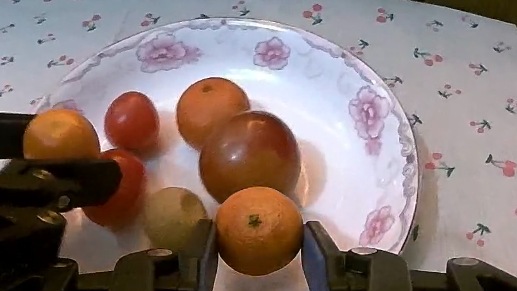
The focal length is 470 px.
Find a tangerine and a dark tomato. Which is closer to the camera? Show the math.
Tangerine: pixel (211, 112), depth ≈ 20.5 cm
Dark tomato: pixel (250, 158), depth ≈ 17.7 cm
Comparison: 17.7 < 20.5
Closer: dark tomato
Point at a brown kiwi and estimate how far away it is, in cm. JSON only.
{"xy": [174, 209], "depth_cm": 17.5}
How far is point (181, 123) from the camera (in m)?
0.213
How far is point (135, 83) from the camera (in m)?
0.243
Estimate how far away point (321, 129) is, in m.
0.223
